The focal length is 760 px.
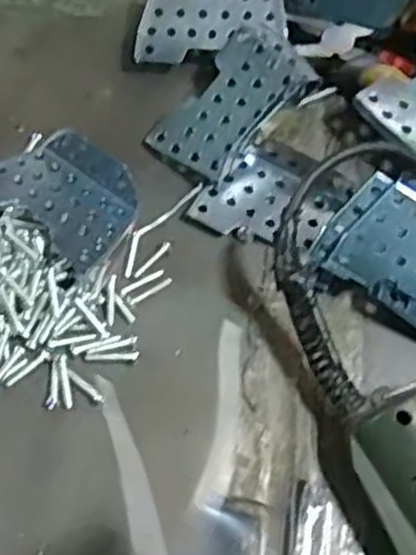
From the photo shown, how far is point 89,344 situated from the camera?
1.070 feet

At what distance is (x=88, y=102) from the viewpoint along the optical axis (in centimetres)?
38.1

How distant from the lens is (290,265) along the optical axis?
12.36 inches

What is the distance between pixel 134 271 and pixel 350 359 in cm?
10.2

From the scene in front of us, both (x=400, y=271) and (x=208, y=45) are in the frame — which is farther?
(x=208, y=45)

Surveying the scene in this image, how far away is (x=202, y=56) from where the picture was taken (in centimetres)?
39.1

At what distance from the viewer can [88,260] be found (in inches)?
12.73

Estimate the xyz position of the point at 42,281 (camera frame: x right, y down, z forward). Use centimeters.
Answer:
(-7.2, 0.2, 32.3)

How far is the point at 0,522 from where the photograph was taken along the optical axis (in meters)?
0.297

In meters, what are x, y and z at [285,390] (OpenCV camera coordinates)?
(0.032, 0.048, 0.332)

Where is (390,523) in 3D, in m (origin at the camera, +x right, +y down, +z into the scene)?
(0.066, 0.091, 0.294)

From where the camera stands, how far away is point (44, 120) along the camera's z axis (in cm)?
37.4

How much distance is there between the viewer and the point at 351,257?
33.4 cm

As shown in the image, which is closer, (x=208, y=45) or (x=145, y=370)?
(x=145, y=370)

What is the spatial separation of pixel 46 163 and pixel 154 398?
121 mm

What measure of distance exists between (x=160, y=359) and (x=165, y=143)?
0.107 metres

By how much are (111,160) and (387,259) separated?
0.134 m

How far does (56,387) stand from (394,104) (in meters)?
0.201

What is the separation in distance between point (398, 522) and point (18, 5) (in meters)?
0.310

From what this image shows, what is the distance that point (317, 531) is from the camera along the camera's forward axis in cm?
31.1
